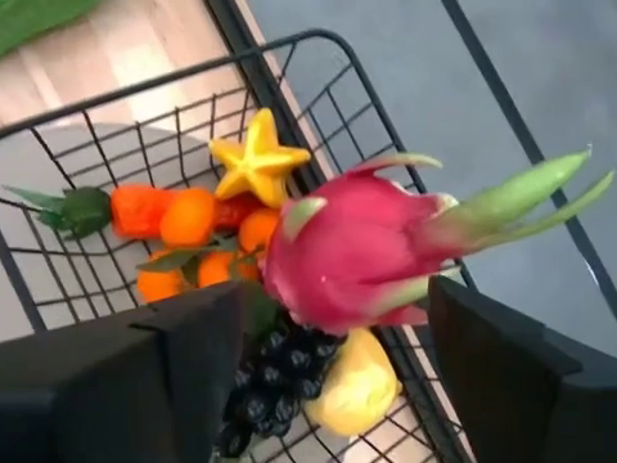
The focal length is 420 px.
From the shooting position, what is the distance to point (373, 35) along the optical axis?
4.360 ft

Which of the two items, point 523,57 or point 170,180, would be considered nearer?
point 170,180

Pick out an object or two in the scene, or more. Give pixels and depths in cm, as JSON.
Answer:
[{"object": "starfruit", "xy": [256, 157], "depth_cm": 24.8}, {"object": "dragon fruit", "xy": [359, 251], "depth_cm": 17.3}]

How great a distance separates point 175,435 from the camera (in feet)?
0.208

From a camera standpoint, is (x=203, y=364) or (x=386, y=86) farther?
(x=386, y=86)

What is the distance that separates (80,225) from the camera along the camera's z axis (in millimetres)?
260

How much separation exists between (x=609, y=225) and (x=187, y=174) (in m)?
1.641

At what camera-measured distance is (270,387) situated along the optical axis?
22.6 centimetres

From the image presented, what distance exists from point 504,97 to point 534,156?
22.7 centimetres

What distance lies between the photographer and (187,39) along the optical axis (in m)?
0.360

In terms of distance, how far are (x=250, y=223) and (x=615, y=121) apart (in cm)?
184.7

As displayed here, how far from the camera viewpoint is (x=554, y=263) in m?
1.390

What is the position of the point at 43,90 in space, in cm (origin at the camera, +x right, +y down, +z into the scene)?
(-20.6, -10.9, 31.3)

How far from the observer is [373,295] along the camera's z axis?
17.1 cm

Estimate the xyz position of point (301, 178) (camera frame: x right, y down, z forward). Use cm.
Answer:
(-0.6, -4.1, 32.3)

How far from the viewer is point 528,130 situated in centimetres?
145.5

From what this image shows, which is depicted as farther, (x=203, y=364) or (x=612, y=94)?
(x=612, y=94)

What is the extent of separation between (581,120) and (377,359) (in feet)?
5.547
